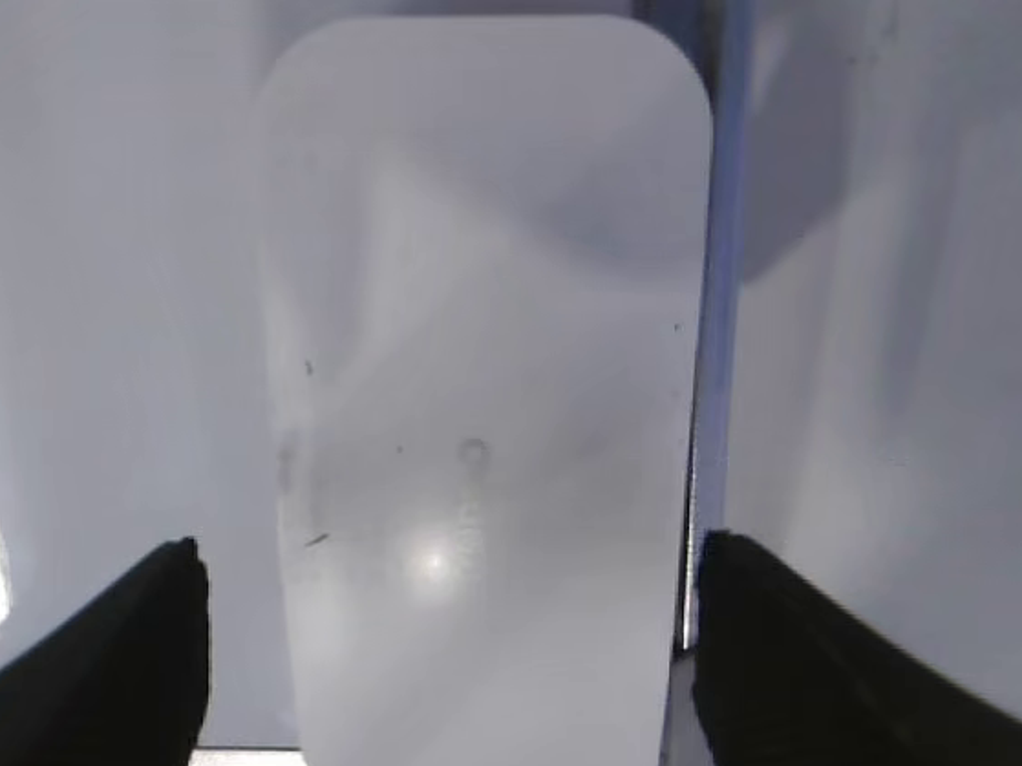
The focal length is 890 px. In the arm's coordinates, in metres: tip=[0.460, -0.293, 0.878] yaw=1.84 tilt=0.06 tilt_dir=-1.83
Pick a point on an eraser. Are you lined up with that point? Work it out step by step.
Eraser: pixel (481, 401)
Where the gripper would land: (452, 503)
Gap right in the image ≈ 0.005 m
Gap up in the image ≈ 0.017 m
Image right, in the arm's axes = (cos(yaw), sin(yaw)) = (cos(1.84), sin(1.84)) = (-0.266, 0.964)
Image up, in the arm's axes = (-sin(yaw), cos(yaw)) = (-0.964, -0.266)
Move = gap right · image right + gap up · image up = 0.005 · (-0.266, 0.964) + 0.017 · (-0.964, -0.266) = (-0.018, 0.000) m
New position = tip + move = (0.460, -0.293) + (-0.018, 0.000) = (0.442, -0.293) m
Length of the move = √((-0.018)² + 0.000²) = 0.018 m
Lined up (within 0.02 m)? 0.018 < 0.02, so yes
